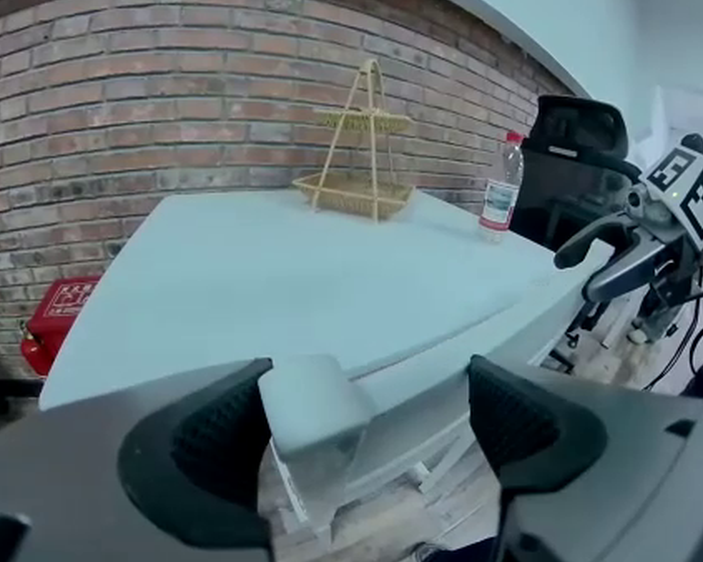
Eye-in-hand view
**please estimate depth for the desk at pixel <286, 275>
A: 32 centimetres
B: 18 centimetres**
A

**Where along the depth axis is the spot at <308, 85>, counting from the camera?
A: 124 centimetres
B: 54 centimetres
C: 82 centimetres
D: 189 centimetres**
B

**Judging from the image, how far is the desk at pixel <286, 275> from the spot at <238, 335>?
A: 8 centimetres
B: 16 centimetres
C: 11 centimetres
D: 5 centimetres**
C

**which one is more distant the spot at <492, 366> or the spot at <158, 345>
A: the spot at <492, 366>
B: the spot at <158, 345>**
B

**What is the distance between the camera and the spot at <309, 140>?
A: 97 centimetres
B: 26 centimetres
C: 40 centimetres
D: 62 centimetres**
D

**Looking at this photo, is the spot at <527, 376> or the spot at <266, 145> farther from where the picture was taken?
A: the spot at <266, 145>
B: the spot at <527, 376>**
A

